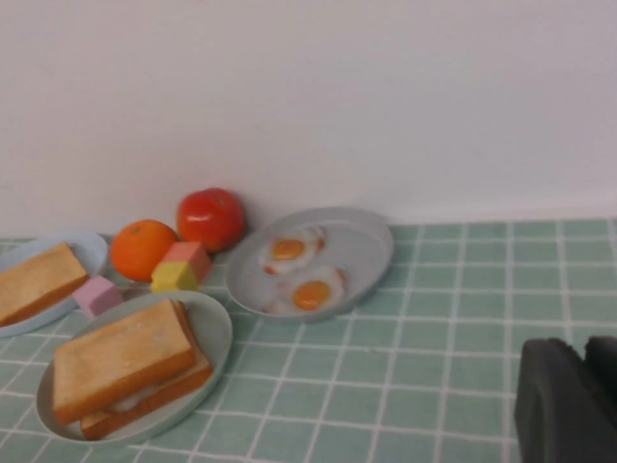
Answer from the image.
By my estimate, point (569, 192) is 23.9 in from the camera.
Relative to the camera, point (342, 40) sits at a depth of 22.3 in.
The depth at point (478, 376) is 18.4 in.
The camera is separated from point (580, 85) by 21.1 in.
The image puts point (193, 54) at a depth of 24.5 in.
